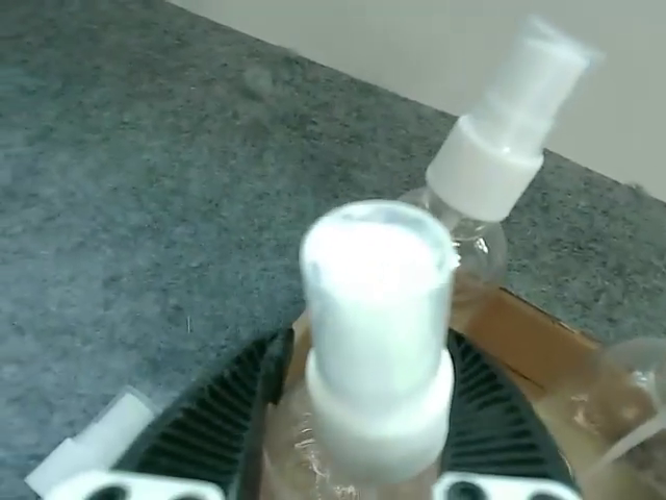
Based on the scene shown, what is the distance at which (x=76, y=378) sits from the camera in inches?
7.30

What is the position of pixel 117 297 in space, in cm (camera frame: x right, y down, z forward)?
(-10.0, 2.1, 20.7)

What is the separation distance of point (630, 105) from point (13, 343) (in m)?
0.320

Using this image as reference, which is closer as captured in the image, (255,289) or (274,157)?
(255,289)

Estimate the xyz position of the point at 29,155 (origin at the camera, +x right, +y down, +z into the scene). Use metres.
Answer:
(-0.166, -0.050, 0.248)

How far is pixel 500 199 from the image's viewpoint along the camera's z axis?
0.358 feet

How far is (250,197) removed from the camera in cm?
24.9

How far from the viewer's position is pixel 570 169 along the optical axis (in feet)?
0.949

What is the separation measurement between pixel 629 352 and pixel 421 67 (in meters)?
0.225

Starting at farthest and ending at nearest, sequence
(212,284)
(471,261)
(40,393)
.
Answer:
1. (212,284)
2. (40,393)
3. (471,261)

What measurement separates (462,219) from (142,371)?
0.476ft

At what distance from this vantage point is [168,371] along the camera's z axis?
19.1 centimetres

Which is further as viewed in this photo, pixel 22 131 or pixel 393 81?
pixel 393 81

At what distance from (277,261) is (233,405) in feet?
0.455

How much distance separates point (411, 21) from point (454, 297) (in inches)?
8.19

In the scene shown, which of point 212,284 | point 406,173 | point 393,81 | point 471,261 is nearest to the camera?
point 471,261

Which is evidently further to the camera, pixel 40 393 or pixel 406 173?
pixel 406 173

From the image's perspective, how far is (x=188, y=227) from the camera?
23.3 centimetres

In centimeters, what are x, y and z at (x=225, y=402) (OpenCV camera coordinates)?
(-2.3, 2.9, 9.1)

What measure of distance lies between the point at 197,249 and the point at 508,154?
164 mm

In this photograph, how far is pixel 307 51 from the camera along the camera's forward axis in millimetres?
324

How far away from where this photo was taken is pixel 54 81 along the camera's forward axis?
283mm

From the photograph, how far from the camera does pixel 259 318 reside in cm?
20.9
